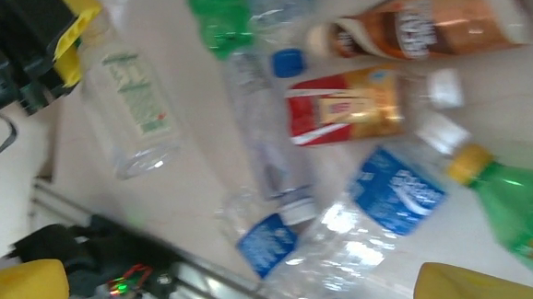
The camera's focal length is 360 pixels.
Which side should I shove the yellow cap near (472, 159) from, left or right, so it slides out of the frame across the more distant side edge?
=> right
For someone facing the lens head-on, which arm, left or right, would have to reach across their body to touch the yellow cap near (472, 159)?
=> right
